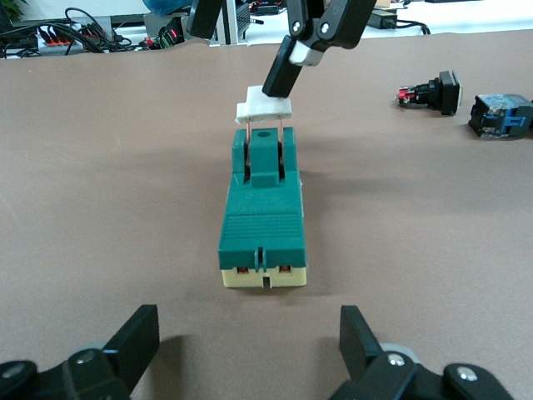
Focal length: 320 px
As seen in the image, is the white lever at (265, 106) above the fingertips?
yes

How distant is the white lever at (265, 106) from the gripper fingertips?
5.7 inches

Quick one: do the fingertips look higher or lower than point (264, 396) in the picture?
higher

